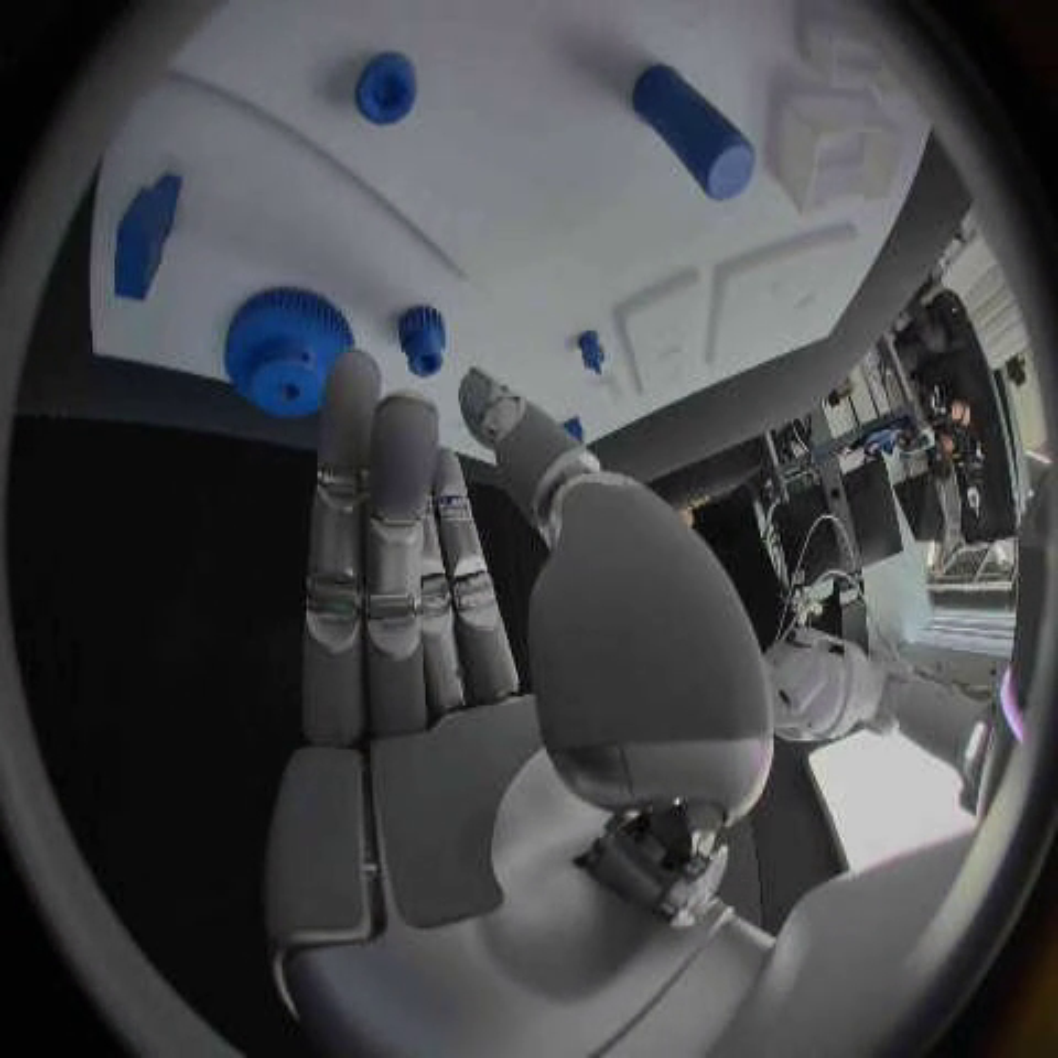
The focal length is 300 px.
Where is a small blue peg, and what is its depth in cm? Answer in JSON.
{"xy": [422, 336], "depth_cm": 11.3}
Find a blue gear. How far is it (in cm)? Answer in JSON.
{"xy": [283, 351], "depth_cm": 8.6}
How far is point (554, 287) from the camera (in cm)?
12.4
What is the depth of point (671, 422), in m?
0.340
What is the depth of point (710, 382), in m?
0.243
